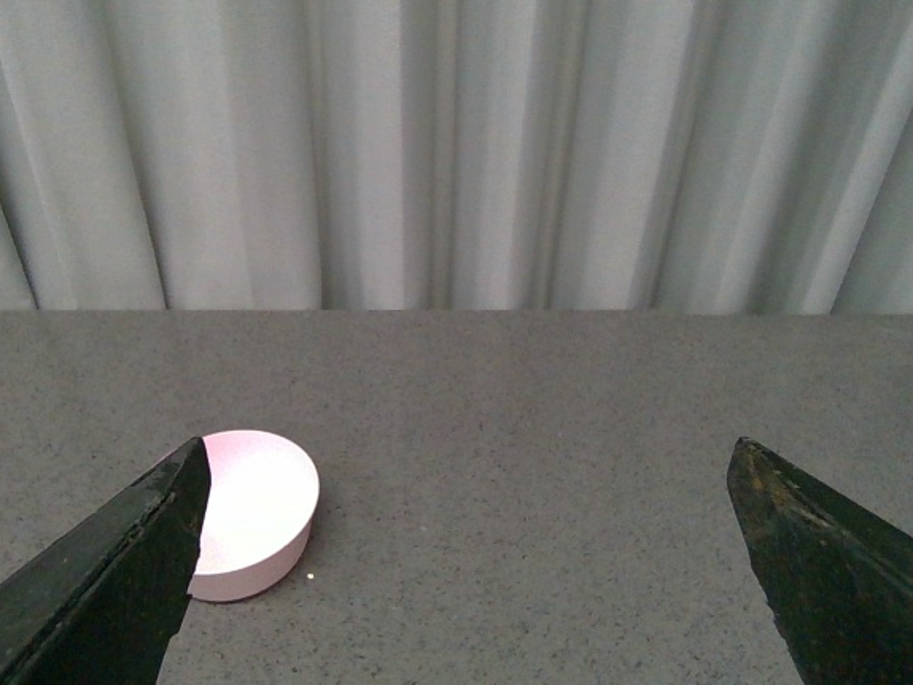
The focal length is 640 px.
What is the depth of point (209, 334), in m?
0.666
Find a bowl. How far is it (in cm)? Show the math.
Pixel: (258, 515)
Edges: (248, 597), (264, 431)
Size in the image = √((264 - 248)² + (597 - 431)²) = 167 px
Physical size ≈ 11.7 cm
Depth = focal length × physical size / size in the image = 640 × 11.7 / 167 = 44.8 cm
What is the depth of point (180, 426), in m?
0.539
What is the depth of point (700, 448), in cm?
52.0
